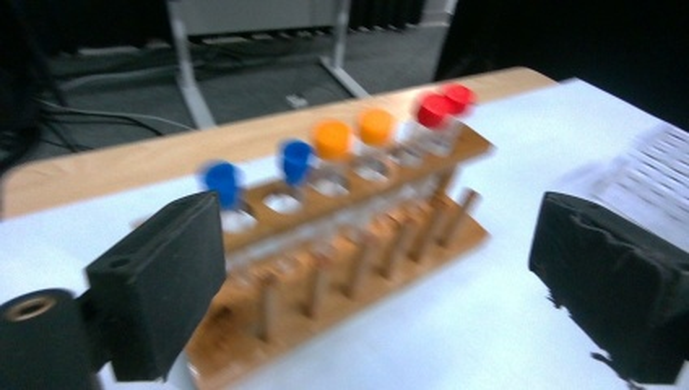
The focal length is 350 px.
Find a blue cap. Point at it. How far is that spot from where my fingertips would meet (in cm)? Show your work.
Where the fingertips would meet: at (376, 215), depth: about 11.2 cm
Blue cap: at (298, 150), depth: about 16.7 cm
Ahead = object depth - fingertip depth = 16.7 - 11.2 = 5.5 cm
Right of the fingertips: about -3.2 cm
Down from the fingertips: about -2.8 cm
Total distance = sqrt(ahead^2 + right^2 + down^2) = sqrt(5.5^2 + (-3.2)^2 + (-2.8)^2) = 7.0 cm
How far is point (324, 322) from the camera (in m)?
0.219
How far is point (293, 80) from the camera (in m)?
1.756
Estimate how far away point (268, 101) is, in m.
1.587
